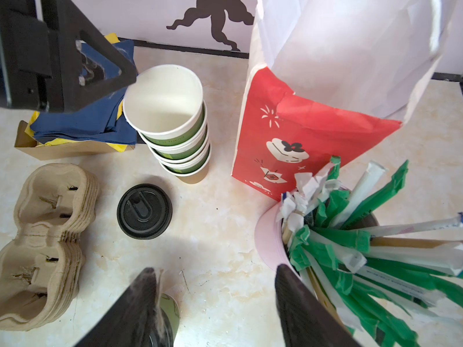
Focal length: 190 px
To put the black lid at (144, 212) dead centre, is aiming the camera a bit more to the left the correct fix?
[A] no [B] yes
B
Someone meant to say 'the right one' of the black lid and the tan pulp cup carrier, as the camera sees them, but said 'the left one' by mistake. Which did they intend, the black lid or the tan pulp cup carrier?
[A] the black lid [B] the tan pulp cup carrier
A
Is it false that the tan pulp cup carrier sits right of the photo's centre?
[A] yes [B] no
A
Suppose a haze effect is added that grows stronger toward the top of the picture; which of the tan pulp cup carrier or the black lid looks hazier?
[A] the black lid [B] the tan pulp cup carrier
A
